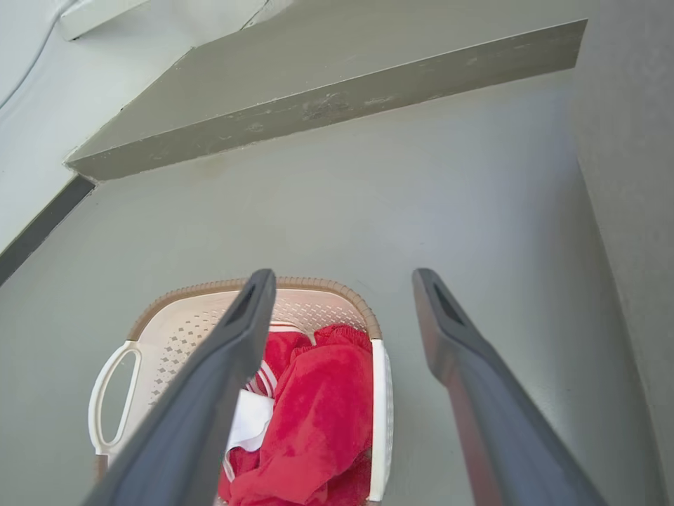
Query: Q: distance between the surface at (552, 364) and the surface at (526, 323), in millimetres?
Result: Close to 45 millimetres.
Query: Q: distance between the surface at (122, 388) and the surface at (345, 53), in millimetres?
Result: Close to 630 millimetres.
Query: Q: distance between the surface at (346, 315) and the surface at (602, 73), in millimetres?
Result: Close to 284 millimetres.
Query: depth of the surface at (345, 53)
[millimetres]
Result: It's roughly 545 millimetres from the lens.
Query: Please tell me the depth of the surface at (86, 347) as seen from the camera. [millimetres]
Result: Estimated at 577 millimetres.
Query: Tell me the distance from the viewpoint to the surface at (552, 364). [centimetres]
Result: Close to 34.2 centimetres.
